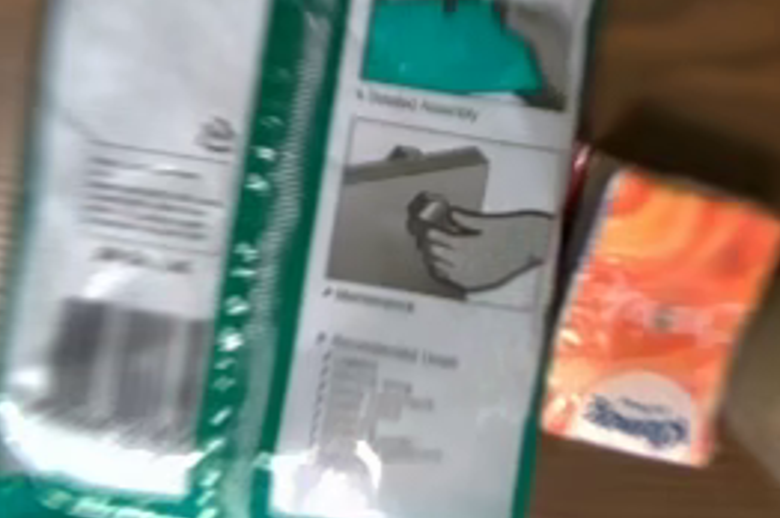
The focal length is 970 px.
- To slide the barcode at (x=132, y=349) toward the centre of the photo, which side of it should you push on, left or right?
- Left
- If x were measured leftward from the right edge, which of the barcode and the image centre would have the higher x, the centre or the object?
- The object
